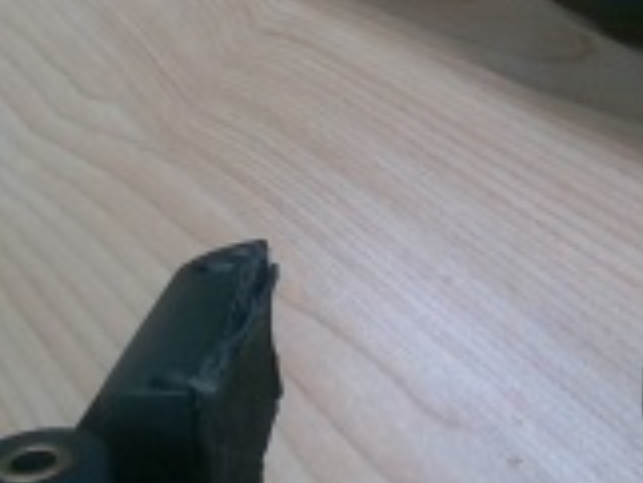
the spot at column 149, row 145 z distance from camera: 249 millimetres
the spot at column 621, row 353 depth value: 166 millimetres
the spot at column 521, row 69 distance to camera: 220 millimetres
